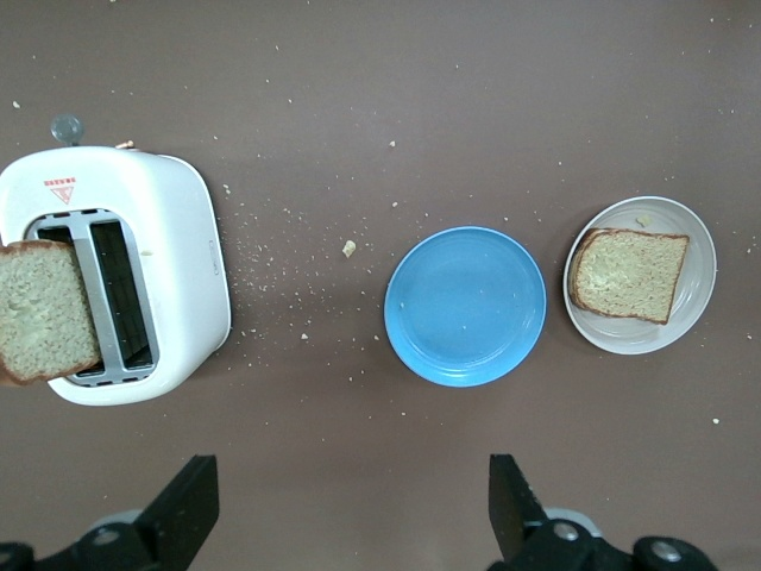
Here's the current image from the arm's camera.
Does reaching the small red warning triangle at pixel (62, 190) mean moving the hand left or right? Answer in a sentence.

From the hand's current position, the small red warning triangle at pixel (62, 190) is to the left.

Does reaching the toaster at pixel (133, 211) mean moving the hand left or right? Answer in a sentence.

From the hand's current position, the toaster at pixel (133, 211) is to the left.

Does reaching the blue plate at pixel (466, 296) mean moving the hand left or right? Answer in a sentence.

From the hand's current position, the blue plate at pixel (466, 296) is to the right.

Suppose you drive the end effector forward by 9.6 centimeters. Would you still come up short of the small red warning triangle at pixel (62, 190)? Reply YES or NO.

YES

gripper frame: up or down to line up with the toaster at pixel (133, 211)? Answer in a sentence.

For pointing at the toaster at pixel (133, 211), the required vertical shift in the gripper's own frame is up.

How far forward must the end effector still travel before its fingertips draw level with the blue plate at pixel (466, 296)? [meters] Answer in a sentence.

The remaining forward travel before the fingers are even with the blue plate at pixel (466, 296) is 0.409 meters.

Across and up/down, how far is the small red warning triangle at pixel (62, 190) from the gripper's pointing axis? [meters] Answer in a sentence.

To center the small red warning triangle at pixel (62, 190) on the tool axis, the gripper moves 0.247 meters left and 0.124 meters up.

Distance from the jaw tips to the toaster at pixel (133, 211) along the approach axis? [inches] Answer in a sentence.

The forward distance from the fingertips along the gripper's pointing direction to the toaster at pixel (133, 211) is 8.6 inches.

